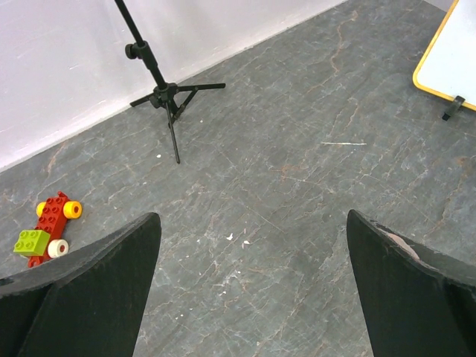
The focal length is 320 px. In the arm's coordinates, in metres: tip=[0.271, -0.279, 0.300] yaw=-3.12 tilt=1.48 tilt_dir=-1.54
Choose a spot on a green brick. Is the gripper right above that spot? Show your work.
Green brick: pixel (31, 245)
Where the gripper would land: (288, 328)
Offset right in the picture ≈ -0.342 m
Offset up in the picture ≈ 0.106 m
Picture right, in the arm's axes = (cos(yaw), sin(yaw)) = (cos(-3.12), sin(-3.12)) = (-1.000, -0.022)
Picture up, in the arm's axes = (-sin(yaw), cos(yaw)) = (0.022, -1.000)
Move = offset right × picture right + offset up × picture up = -0.342 × (-1.000, -0.022) + 0.106 × (0.022, -1.000) = (0.344, -0.098) m
Target = tip + move = (0.271, -0.279) + (0.344, -0.098) = (0.615, -0.377) m
Distance to move = √(0.344² + (-0.098)²) = 0.358 m
Lined up (within 0.02 m)? 0.358 ≥ 0.02, so no
